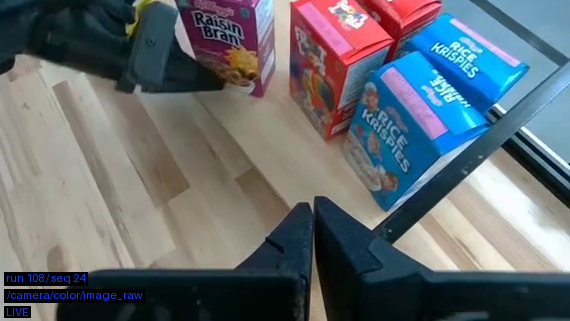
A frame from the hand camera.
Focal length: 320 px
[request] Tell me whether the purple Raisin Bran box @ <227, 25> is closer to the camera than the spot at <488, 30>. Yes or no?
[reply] Yes.
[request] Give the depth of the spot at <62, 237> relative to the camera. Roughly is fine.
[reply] 338 millimeters.
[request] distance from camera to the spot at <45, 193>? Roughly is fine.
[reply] 357 millimeters.
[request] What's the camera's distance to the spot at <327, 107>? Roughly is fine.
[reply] 284 millimeters.
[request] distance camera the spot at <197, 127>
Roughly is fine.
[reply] 391 millimeters.
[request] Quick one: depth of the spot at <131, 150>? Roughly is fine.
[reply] 379 millimeters.
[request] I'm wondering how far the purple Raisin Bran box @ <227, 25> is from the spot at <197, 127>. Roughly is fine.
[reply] 158 millimeters.
